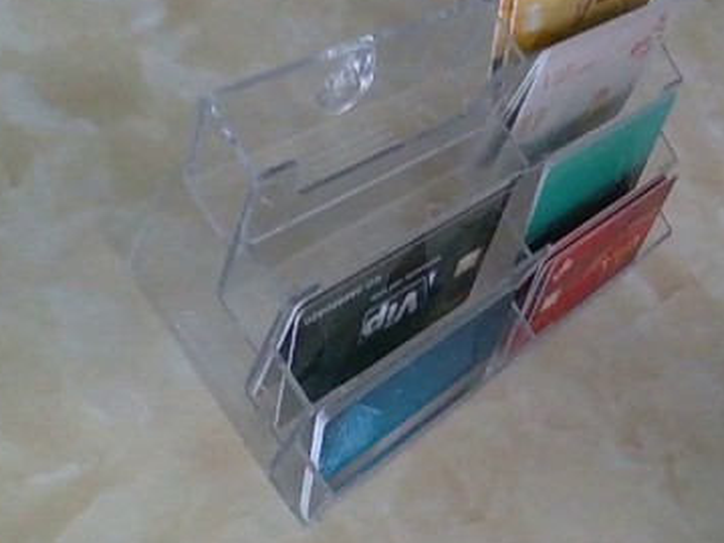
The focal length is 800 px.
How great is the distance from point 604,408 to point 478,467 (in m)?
0.069

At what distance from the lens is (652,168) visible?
0.393 meters

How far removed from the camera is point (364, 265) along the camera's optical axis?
204 millimetres

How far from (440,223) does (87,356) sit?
114mm

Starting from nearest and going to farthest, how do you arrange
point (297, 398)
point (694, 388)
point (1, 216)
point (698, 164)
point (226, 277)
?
point (297, 398)
point (1, 216)
point (226, 277)
point (694, 388)
point (698, 164)

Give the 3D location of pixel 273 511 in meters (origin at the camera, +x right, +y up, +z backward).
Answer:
(-0.028, -0.076, -0.248)

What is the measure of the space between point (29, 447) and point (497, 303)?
0.478 feet

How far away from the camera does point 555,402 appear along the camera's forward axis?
312 mm

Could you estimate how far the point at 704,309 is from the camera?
0.371m

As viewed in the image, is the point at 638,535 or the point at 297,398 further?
the point at 638,535

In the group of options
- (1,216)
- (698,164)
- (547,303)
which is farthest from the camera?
(698,164)

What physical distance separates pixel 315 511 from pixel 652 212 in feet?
0.601

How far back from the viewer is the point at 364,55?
0.711 ft

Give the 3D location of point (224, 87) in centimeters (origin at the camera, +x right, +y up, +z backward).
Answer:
(-5.0, 6.7, -30.1)

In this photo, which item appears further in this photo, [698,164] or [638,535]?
[698,164]

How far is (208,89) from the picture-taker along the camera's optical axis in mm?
305

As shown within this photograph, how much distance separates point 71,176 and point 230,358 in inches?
3.09

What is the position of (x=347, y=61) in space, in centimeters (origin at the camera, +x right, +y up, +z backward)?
(-0.3, 5.5, -21.3)

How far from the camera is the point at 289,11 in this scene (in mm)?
332

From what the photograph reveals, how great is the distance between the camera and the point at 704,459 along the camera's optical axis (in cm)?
33.4

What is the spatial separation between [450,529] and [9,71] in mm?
214

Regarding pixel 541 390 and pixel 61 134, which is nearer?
pixel 61 134

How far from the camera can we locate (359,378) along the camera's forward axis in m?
0.219
